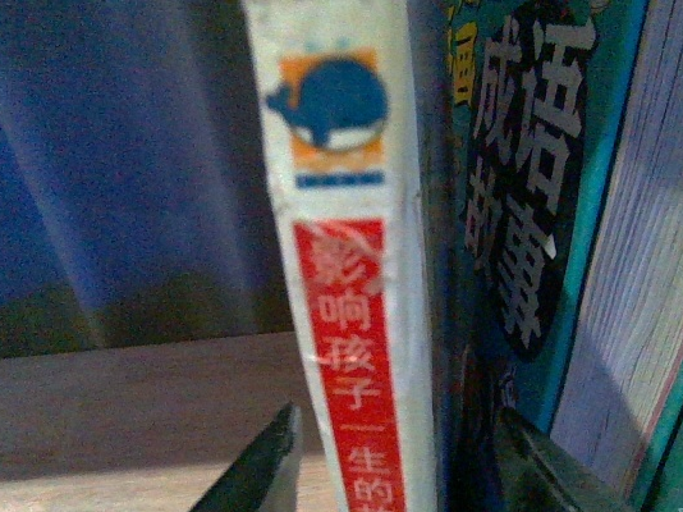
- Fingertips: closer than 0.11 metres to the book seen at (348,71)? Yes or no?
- Yes
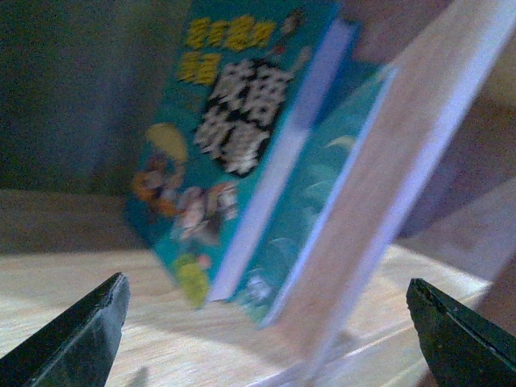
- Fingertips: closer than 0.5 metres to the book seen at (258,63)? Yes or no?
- Yes
